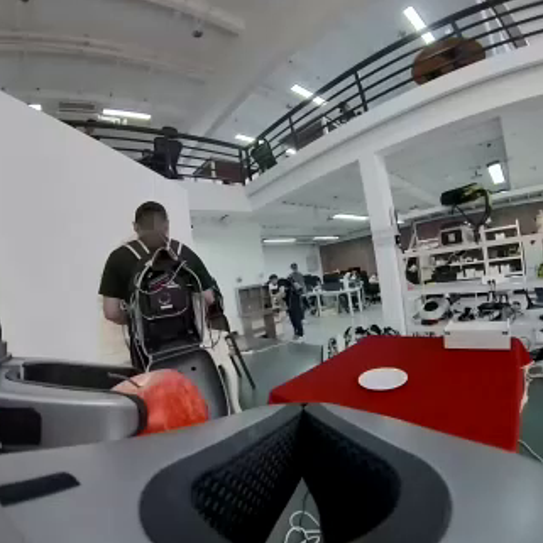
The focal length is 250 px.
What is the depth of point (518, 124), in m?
2.250
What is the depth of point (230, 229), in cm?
532.3
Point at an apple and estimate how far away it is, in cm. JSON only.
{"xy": [156, 400], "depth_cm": 14.3}
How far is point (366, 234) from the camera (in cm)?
741.1
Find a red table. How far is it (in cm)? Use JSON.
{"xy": [457, 384], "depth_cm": 65.2}
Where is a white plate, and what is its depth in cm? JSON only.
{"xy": [381, 381], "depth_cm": 76.8}
